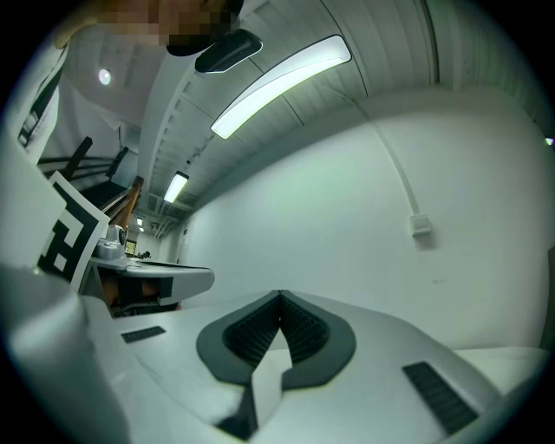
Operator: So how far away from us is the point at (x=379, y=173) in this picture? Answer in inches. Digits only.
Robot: 24.8
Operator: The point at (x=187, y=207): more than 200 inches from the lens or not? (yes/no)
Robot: No
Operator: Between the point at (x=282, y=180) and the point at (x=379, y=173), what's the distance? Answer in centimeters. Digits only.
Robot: 74.8
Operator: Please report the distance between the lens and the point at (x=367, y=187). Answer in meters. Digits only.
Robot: 0.656
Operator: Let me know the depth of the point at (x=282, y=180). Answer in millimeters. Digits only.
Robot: 1124
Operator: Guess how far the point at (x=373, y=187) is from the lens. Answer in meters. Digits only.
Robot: 0.633
